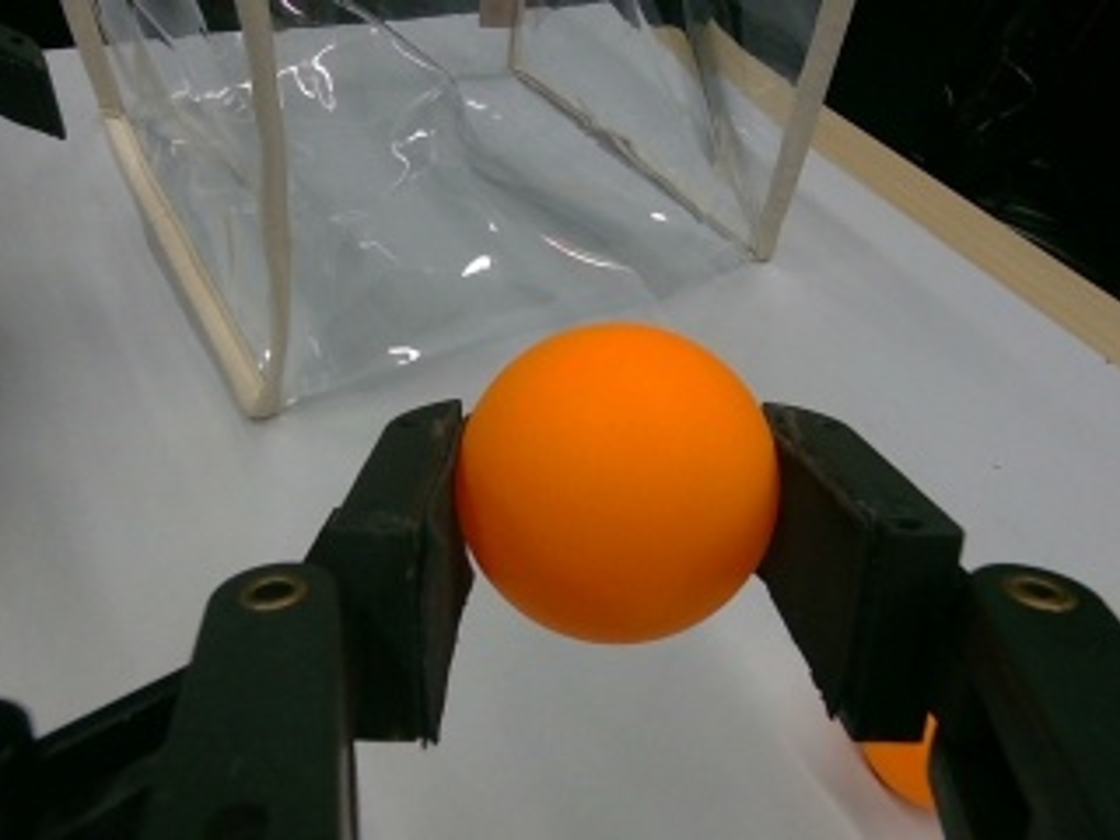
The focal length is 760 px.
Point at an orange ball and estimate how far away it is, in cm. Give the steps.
Pixel: (617, 484)
Opposite edges: (617, 327), (617, 642)
Apparent span = 642 - 327 = 315 px
Actual span ~ 3.5 cm
Distance = focal length * actual span / apparent span = 760 * 3.5 / 315 = 8.4 cm
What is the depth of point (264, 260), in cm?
20.7
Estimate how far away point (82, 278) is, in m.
0.282
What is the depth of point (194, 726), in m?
0.052
